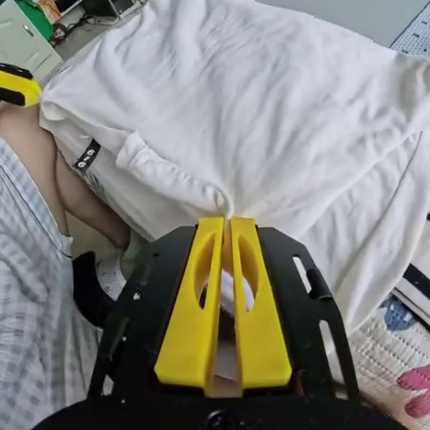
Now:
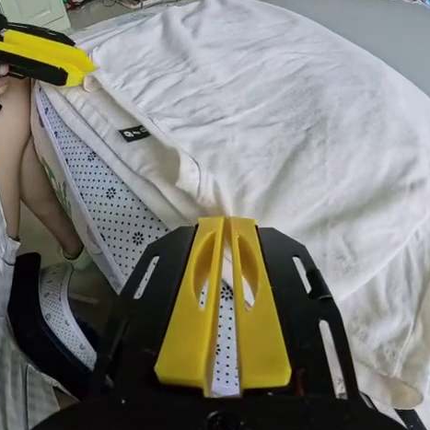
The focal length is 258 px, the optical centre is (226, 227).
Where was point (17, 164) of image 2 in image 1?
[52, 179]
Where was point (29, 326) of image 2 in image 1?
[93, 302]
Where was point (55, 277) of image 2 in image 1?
[108, 260]
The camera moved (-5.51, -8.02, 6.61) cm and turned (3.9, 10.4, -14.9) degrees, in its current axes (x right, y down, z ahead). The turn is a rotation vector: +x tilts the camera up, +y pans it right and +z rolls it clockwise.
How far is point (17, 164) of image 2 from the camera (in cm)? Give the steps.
Same point in image 1: (52, 179)
Lens distortion: too large to triangulate
Depth ≈ 42.8 cm
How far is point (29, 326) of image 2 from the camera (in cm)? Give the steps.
Same point in image 1: (93, 302)
Lens distortion: too large to triangulate
Depth ≈ 38.9 cm
